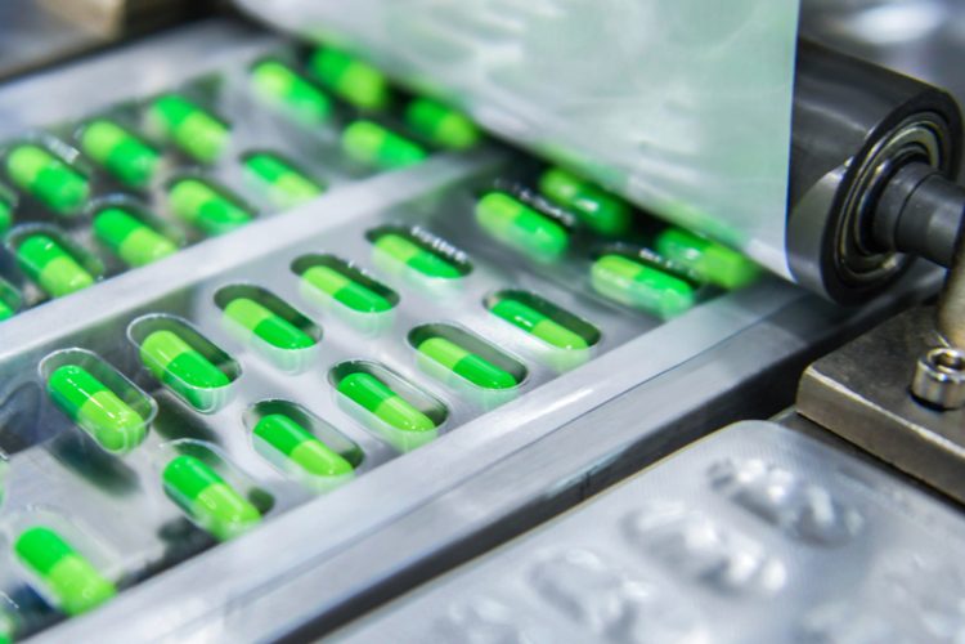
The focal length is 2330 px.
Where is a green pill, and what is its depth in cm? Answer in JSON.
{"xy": [705, 258], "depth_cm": 38.6}
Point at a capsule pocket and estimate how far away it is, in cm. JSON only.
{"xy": [98, 398], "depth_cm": 35.5}
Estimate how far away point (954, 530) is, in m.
0.32
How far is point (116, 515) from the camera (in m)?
0.34
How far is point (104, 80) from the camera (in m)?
0.43
